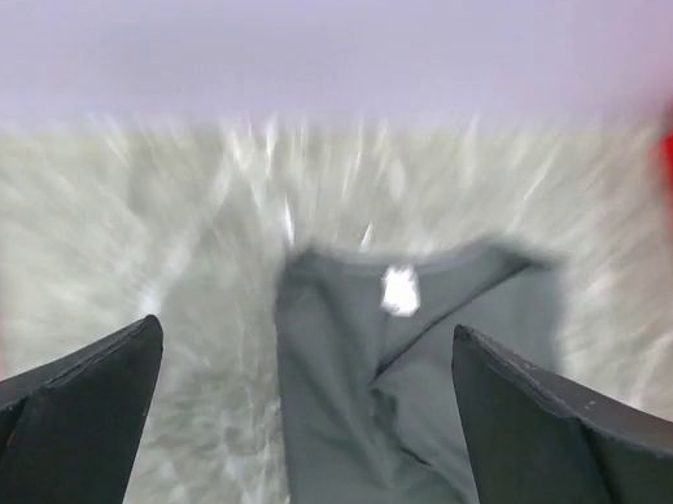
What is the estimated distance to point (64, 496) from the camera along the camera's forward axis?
93 millimetres

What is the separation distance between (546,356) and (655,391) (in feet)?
0.44

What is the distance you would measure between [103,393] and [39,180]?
0.23 m

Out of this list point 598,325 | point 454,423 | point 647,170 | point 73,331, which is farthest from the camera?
point 647,170

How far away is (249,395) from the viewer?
12.23 inches

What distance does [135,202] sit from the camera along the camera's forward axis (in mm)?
308

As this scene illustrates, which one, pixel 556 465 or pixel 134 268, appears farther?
pixel 134 268

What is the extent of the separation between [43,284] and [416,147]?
0.921 ft

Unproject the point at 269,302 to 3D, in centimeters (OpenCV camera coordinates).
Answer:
(-4.4, 3.3, 33.0)

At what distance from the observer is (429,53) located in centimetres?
33.7

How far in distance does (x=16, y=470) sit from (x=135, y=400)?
0.05m

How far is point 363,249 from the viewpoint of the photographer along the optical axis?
36.7cm

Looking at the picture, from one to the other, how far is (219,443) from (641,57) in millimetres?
426

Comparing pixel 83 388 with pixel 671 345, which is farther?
pixel 671 345

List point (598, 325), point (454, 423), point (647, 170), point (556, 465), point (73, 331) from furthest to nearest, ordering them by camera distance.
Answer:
point (647, 170) > point (598, 325) > point (454, 423) > point (73, 331) > point (556, 465)

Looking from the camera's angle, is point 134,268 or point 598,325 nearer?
point 134,268

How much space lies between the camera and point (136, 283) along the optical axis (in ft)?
0.98

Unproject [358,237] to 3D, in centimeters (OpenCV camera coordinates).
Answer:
(1.6, -1.0, 36.8)

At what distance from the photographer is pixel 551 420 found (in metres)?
0.08

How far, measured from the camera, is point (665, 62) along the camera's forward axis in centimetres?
43.0

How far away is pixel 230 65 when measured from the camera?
0.30 meters

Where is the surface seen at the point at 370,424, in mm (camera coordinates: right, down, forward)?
(23, 117, 339)

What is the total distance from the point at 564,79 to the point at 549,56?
0.173ft
